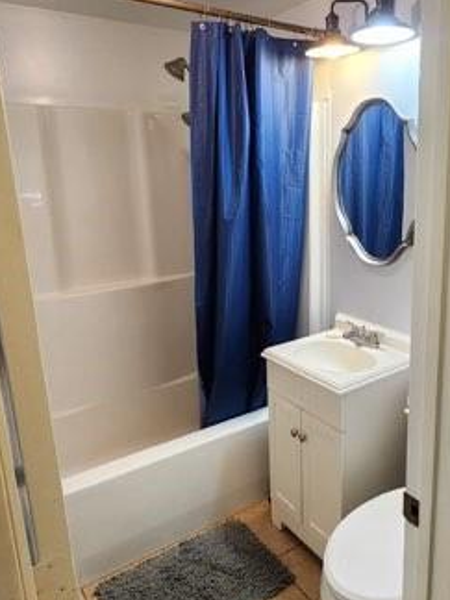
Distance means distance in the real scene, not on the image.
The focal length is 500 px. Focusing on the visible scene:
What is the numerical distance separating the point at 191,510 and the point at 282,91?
1.86 metres

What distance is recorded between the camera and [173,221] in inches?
115

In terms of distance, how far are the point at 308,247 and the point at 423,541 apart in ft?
5.73

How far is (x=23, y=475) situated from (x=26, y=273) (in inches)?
7.8

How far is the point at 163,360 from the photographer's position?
299 cm

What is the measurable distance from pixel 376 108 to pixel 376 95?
0.17 feet

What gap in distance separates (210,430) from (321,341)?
0.62 m

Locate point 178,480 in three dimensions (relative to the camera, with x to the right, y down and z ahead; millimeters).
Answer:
(-170, 729, 2102)

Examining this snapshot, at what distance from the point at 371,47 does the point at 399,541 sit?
1.85 m

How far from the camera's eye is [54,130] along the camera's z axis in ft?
8.49

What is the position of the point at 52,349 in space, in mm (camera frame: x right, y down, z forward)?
(-850, 246, 2718)

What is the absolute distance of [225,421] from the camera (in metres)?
2.39

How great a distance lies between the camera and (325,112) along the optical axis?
2.32 meters

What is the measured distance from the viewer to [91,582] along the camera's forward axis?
1981 millimetres

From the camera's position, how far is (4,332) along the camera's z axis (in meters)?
0.49

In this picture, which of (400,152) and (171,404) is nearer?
(400,152)

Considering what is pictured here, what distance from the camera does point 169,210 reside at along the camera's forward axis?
2905 mm

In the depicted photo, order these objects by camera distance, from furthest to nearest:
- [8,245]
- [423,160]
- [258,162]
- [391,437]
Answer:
1. [258,162]
2. [391,437]
3. [423,160]
4. [8,245]

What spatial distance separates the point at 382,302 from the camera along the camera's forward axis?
2.16 meters

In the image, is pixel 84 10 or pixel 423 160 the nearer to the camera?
pixel 423 160

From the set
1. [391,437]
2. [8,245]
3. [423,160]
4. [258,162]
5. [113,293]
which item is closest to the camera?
[8,245]

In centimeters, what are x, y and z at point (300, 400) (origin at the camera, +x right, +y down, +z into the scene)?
(30, 38, 191)

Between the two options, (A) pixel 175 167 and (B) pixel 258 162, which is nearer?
(B) pixel 258 162
